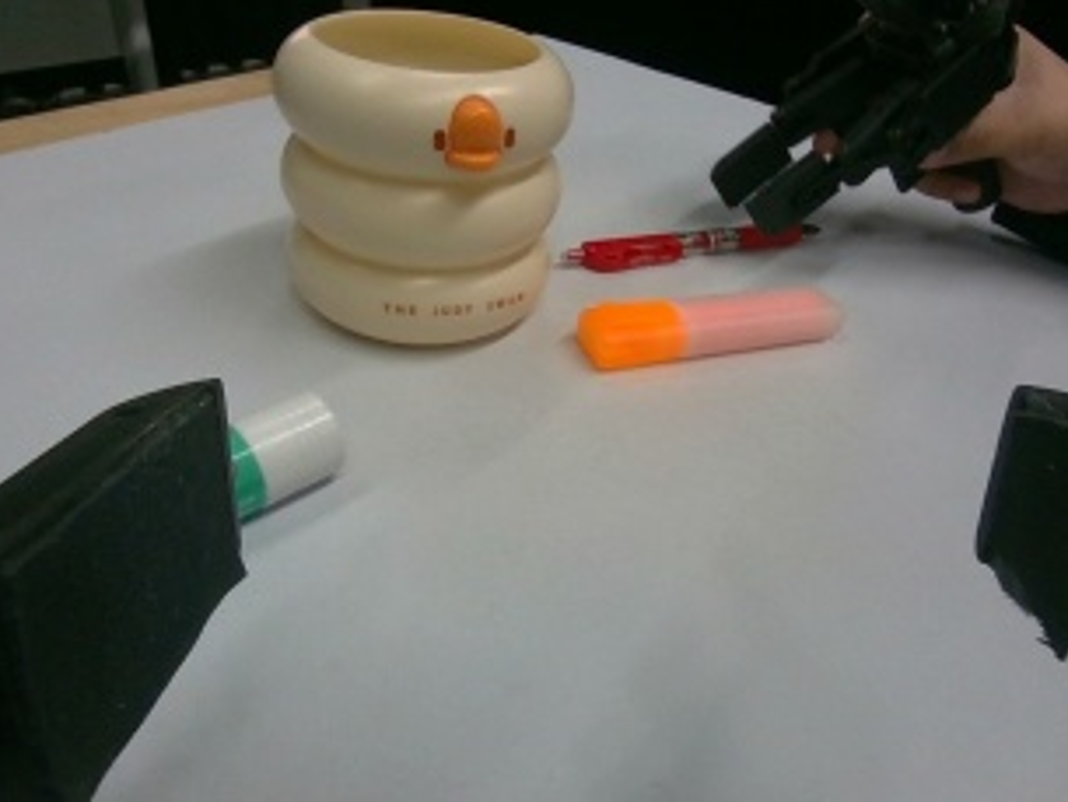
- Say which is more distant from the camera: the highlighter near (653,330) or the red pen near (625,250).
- The red pen
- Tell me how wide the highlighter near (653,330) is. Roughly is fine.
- Approximately 0.02 m
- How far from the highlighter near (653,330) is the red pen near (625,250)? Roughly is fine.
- Approximately 0.08 m
